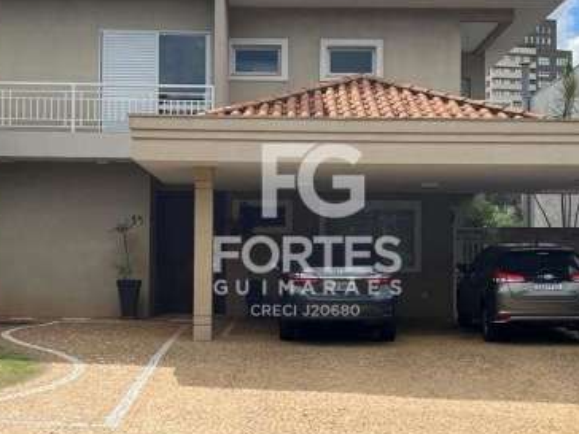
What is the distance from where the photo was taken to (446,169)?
39.8 feet

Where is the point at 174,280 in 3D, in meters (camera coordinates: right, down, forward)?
(-2.29, 1.27, 16.99)

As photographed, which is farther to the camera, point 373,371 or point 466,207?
point 466,207

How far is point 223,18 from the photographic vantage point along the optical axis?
15.3m

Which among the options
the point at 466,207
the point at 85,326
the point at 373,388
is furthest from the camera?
the point at 466,207

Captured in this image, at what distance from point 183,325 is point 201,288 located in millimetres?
2503

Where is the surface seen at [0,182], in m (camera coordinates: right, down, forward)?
(-5.29, -0.64, 15.74)

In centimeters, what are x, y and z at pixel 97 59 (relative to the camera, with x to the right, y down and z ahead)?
(-359, -295, 1607)

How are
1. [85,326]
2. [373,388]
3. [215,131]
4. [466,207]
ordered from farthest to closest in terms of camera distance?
[466,207], [85,326], [215,131], [373,388]

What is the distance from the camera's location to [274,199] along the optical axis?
52.7ft

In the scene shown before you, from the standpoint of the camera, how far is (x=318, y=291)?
1188 cm

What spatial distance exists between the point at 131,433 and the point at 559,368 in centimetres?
562

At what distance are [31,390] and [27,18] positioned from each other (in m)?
9.22

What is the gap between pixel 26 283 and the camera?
15.7 meters

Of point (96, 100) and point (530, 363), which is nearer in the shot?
point (530, 363)

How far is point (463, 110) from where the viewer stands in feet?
41.3

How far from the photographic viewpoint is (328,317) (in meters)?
11.9

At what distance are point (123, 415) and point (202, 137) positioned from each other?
4.44 metres

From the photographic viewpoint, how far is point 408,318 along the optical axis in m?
16.2

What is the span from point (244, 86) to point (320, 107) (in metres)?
3.99

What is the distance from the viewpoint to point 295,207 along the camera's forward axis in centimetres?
1630

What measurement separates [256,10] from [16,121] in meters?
4.95

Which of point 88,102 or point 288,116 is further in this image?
point 88,102
